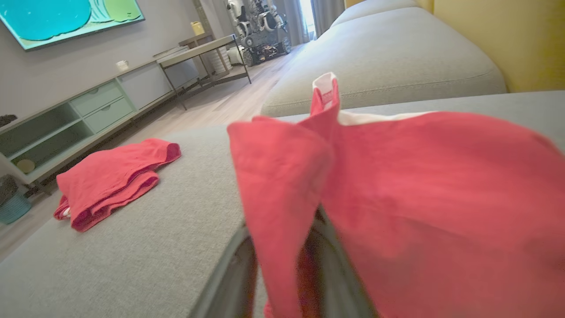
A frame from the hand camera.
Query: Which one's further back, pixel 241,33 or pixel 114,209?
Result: pixel 241,33
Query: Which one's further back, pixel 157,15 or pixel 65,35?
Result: pixel 157,15
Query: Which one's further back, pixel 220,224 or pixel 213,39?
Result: pixel 213,39
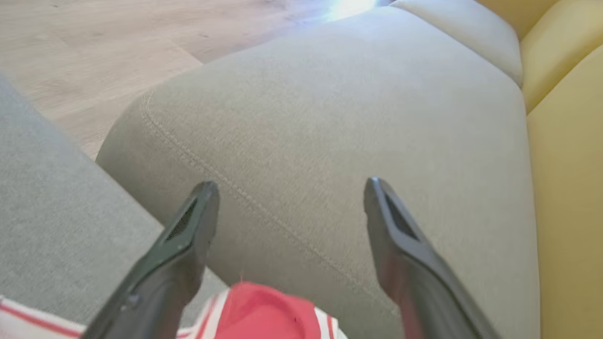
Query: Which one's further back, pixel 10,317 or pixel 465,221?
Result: pixel 465,221
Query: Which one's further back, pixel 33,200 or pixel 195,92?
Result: pixel 195,92
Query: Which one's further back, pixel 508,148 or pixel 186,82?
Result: pixel 508,148
